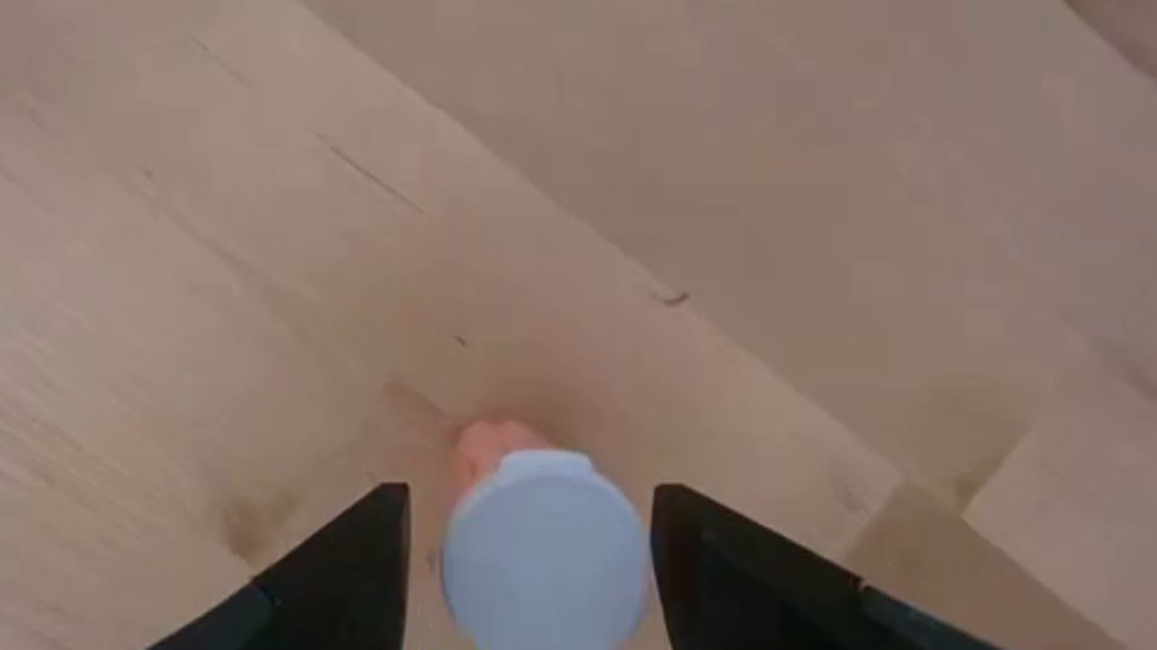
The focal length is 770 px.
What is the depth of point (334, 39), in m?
0.143
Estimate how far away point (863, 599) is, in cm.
7.1
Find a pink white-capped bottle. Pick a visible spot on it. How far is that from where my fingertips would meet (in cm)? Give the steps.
Where the fingertips would meet: pixel (544, 514), depth ~ 10.9 cm
Pink white-capped bottle: pixel (541, 559), depth ~ 9.6 cm
Ahead = object depth - fingertip depth = 9.6 - 10.9 = -1.3 cm
Right of the fingertips ~ -0.2 cm
Down from the fingertips ~ 0.3 cm
Total distance = sqrt(ahead**2 + right**2 + down**2) = sqrt((-1.3)**2 + (-0.2)**2 + 0.3**2) = 1.3 cm
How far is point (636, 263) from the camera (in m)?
0.151
